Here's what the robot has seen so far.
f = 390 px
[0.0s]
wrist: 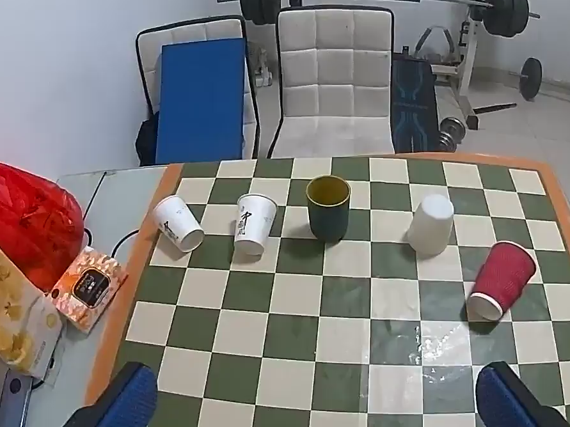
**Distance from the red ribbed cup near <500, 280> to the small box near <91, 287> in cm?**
~66 centimeters.

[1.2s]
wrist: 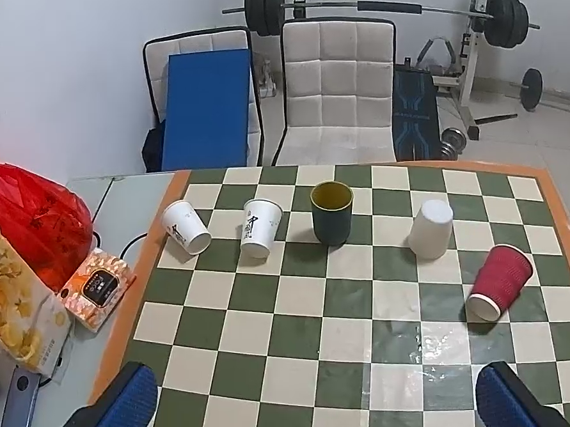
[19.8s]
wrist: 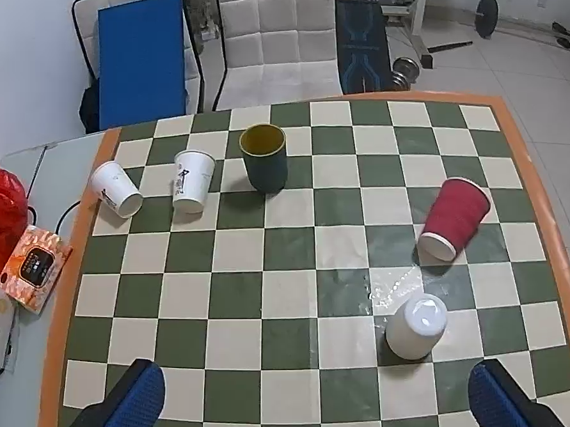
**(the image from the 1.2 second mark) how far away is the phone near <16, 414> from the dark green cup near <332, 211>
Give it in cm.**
~67 centimeters.

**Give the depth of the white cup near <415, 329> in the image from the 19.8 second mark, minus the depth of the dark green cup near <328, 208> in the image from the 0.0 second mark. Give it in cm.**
-15 centimeters.

